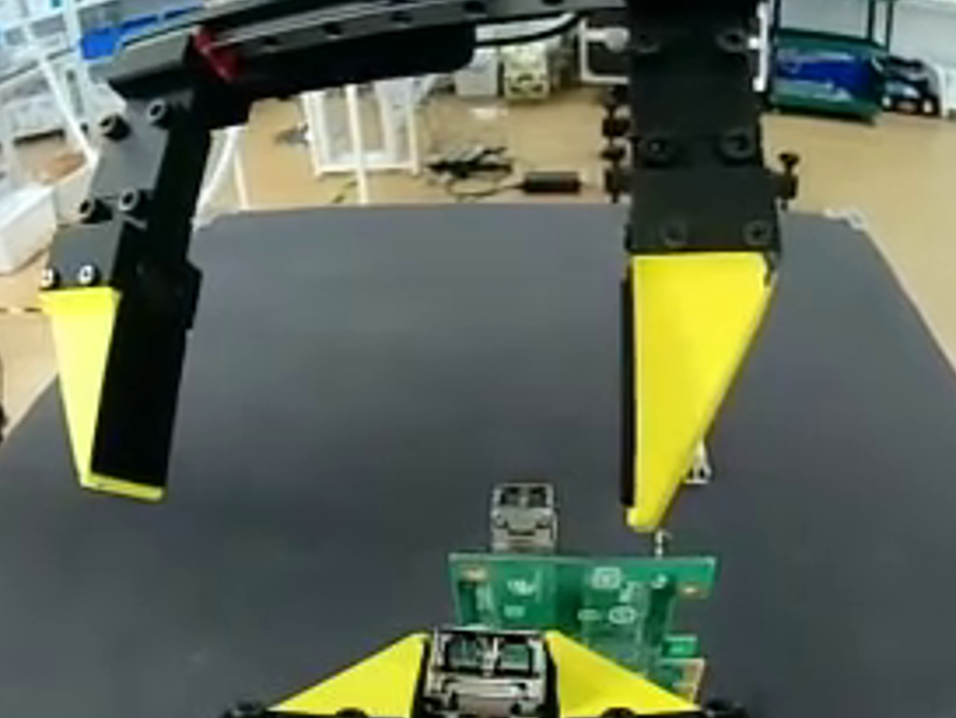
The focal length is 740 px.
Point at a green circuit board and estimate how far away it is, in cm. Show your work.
Position in the image: (618, 607)
Endpoints: (459, 621), (672, 626)
Size in pixels = √((672 - 459)² + (626 - 621)²) = 213 px
Physical size ≈ 5.7 cm
Distance = focal length · physical size / size in pixels = 740 · 5.7 / 213 = 19.8 cm
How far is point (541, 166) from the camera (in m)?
2.77
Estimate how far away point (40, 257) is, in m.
2.57
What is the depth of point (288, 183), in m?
2.77
